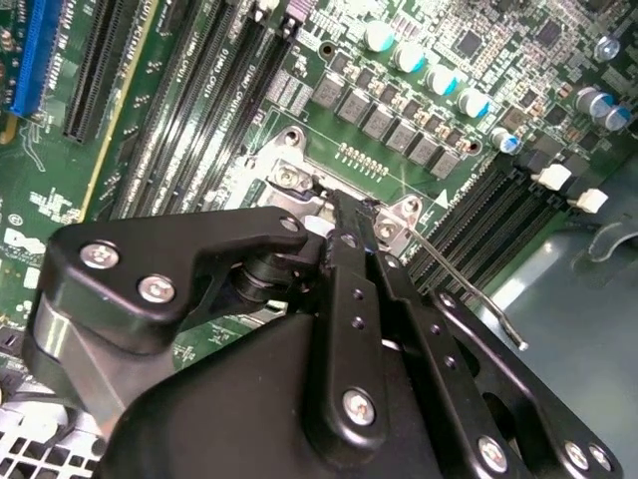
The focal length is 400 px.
Prompt: Compute the depth of the spot at pixel (207, 51) in camera coordinates.
Response: about 5.1 in

Prompt: How far back from the lens is the spot at pixel (505, 295)?
Response: about 7.3 in

Prompt: Ranking the spot at pixel (15, 339) and the spot at pixel (331, 336) by distance from the camera, which comes out farther?
Response: the spot at pixel (15, 339)

Prompt: What distance is the spot at pixel (67, 319) from the camera at?
Response: about 2.6 in

Prompt: Determine the distance from the spot at pixel (67, 319) to the spot at pixel (505, 295).
Response: about 7.0 in

Prompt: Depth-wise, the spot at pixel (343, 325) or the spot at pixel (498, 159): which comes first?
Response: the spot at pixel (343, 325)

Prompt: Please give distance of the spot at pixel (331, 336) from the spot at pixel (343, 325).
Response: about 0.2 in

